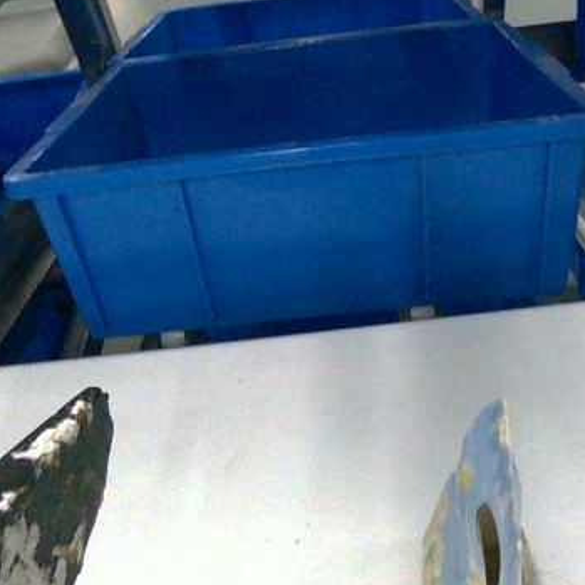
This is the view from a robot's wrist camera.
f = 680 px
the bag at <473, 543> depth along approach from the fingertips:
10.0cm.
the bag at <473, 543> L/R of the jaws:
Right.
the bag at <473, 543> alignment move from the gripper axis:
4.7cm to the right; 17.0cm down.
